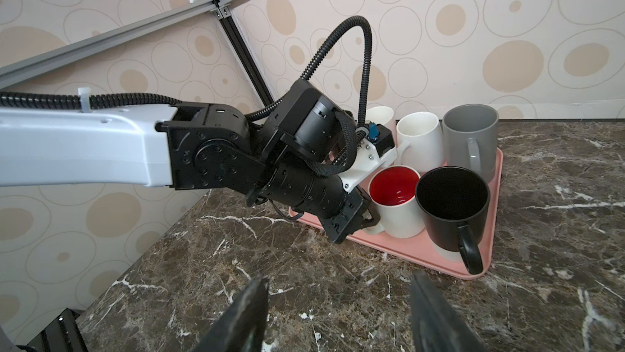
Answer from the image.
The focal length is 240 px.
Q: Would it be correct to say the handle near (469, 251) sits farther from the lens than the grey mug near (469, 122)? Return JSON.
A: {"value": "no"}
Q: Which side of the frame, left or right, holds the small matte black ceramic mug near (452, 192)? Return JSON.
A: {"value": "right"}
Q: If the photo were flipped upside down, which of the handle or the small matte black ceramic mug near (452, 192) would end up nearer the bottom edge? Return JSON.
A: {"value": "the small matte black ceramic mug"}
